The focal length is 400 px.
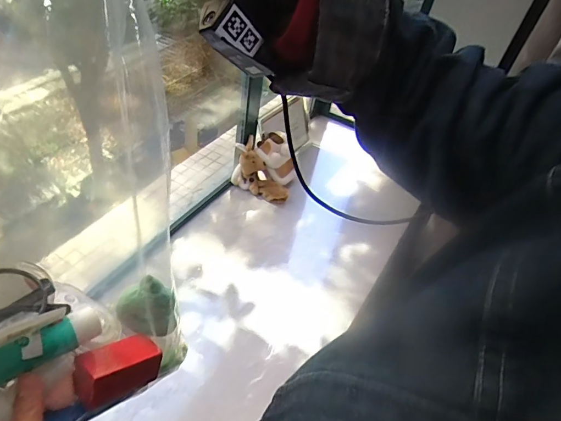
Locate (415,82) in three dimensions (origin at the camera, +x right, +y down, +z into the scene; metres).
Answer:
(0.104, -0.099, 0.320)

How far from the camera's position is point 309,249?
4.417 ft

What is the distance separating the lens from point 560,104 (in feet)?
0.846

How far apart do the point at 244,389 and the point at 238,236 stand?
20.21 inches

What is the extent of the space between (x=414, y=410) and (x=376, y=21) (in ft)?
0.841

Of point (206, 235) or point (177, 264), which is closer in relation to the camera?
point (177, 264)

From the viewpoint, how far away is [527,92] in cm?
27.4

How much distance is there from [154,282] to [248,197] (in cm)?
116.4

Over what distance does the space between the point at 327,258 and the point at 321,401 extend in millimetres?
1151

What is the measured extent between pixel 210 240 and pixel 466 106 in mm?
1082

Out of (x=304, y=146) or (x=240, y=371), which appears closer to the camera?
(x=240, y=371)

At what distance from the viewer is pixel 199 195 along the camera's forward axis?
1.463m

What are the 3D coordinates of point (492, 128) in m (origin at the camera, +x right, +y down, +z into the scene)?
(0.141, -0.055, 0.281)

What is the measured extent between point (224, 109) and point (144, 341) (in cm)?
171.7

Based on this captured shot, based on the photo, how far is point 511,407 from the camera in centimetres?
17.2

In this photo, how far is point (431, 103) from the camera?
320mm

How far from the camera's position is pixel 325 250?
135.5cm

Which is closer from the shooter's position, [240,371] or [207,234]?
[240,371]

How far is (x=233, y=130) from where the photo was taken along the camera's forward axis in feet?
5.788

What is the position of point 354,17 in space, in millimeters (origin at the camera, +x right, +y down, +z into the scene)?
(53, -140, 297)

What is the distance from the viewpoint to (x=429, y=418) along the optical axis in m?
0.176

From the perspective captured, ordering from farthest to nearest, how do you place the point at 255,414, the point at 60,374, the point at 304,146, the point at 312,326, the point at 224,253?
1. the point at 304,146
2. the point at 224,253
3. the point at 312,326
4. the point at 255,414
5. the point at 60,374

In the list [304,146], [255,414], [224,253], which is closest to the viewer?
[255,414]
